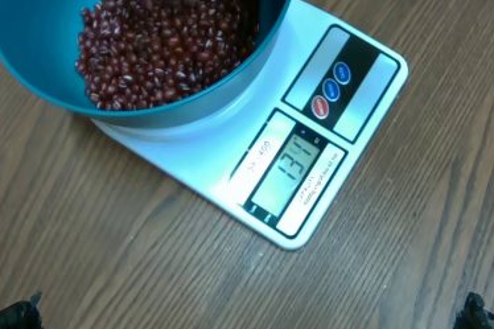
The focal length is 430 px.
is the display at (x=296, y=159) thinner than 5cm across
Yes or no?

yes

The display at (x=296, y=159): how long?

5.1cm

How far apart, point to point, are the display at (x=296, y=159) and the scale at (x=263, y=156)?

2.1cm

